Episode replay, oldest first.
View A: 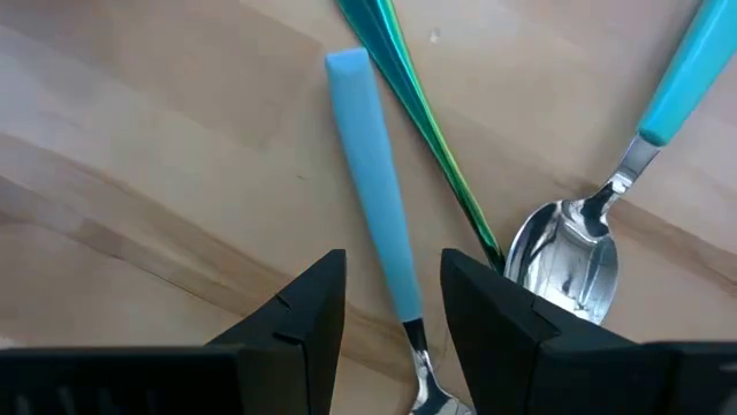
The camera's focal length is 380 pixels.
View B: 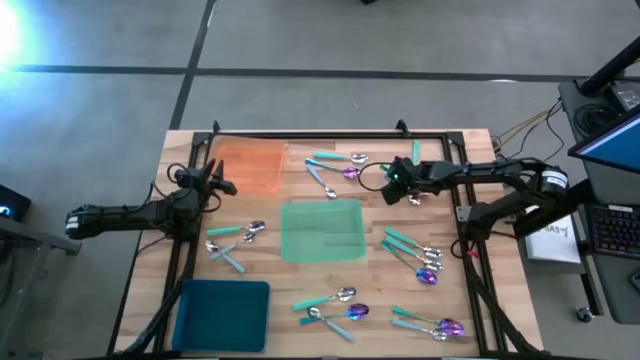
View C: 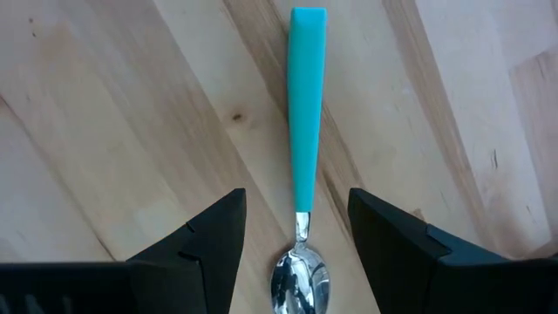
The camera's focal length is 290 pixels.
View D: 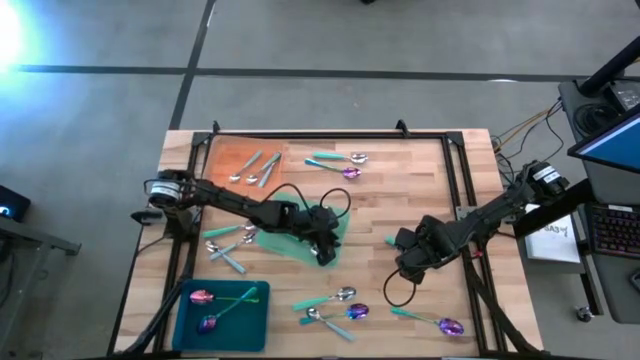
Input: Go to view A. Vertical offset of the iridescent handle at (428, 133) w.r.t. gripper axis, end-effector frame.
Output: 3.4 cm up
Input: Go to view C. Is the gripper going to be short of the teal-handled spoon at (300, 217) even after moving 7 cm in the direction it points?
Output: No
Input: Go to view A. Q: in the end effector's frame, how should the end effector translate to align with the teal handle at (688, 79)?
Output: 9.8 cm right / 5.1 cm up
